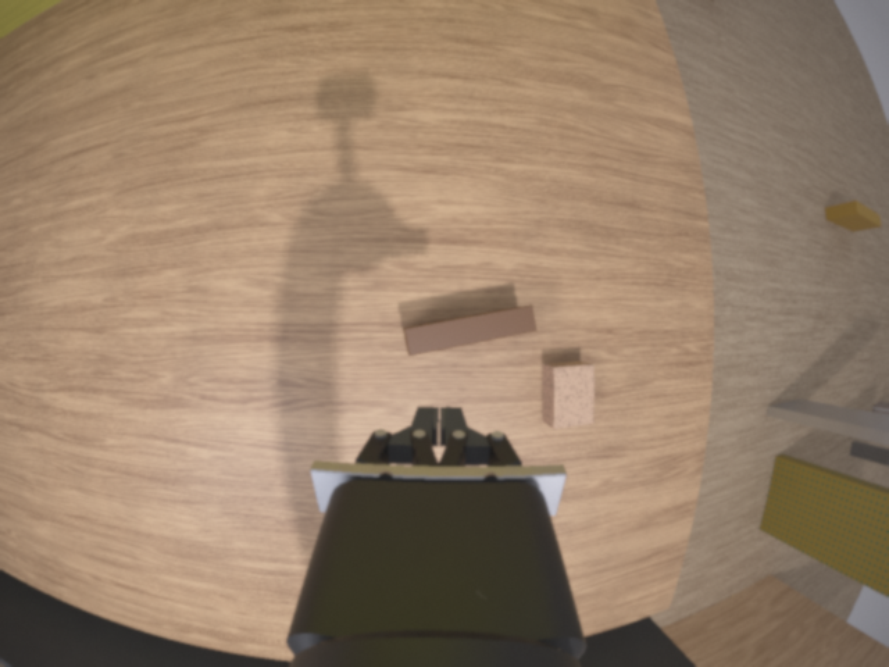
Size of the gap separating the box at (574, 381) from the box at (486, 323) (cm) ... 4.3
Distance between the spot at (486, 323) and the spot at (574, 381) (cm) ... 11.2
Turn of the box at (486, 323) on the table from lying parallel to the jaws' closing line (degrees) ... 11
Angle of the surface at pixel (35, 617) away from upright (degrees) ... 0
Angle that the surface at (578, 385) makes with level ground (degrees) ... 0
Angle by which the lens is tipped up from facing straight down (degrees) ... 7
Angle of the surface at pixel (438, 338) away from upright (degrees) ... 90
